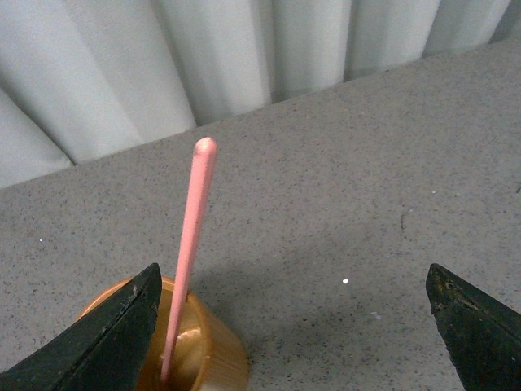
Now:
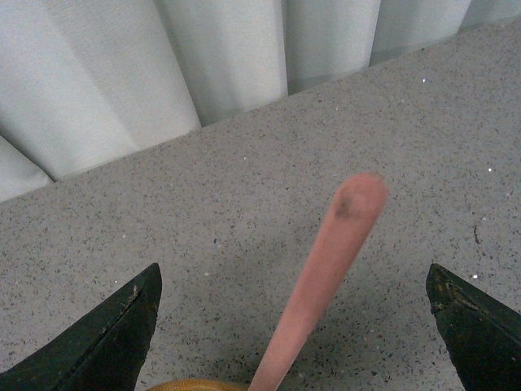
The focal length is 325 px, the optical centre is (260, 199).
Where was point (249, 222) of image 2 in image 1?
[225, 204]
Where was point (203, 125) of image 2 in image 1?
[198, 125]
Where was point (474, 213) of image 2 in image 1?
[404, 206]
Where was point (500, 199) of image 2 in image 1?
[426, 195]
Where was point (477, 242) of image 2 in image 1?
[402, 228]
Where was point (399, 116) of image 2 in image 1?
[358, 125]
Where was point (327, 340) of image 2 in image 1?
[273, 294]
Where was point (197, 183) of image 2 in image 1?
[187, 171]
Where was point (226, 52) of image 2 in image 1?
[218, 67]
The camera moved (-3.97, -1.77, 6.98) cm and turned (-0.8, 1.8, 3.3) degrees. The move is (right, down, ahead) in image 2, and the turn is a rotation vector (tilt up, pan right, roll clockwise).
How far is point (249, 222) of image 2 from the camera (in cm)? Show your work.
Match in image 1: (225, 204)
Lens distortion: small
Corrected for the turn = (225, 204) rotated by (0.8, -1.8, -3.3) degrees = (215, 202)
Shift in x = 215 - 249 = -34 px
Pixels from centre = 215 - 260 = -45 px
Depth = (focal length · move right - pixels from centre · move ahead) / shift = (325 · (-3.97) - (-45) · 6.98) / (-34) = (-1290.25 - (-314.1)) / (-34) = -976.15 / (-34) = 28.7 cm
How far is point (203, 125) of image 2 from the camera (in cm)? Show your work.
Match in image 1: (198, 125)
Lens distortion: small
Corrected for the turn = (198, 125) rotated by (0.8, -1.8, -3.3) degrees = (183, 124)
Shift in x = 183 - 203 = -20 px
Pixels from centre = 183 - 260 = -77 px
Depth = (focal length · move right - pixels from centre · move ahead) / shift = (325 · (-3.97) - (-77) · 6.98) / (-20) = (-1290.25 - (-537.46)) / (-20) = -752.79 / (-20) = 37.6 cm
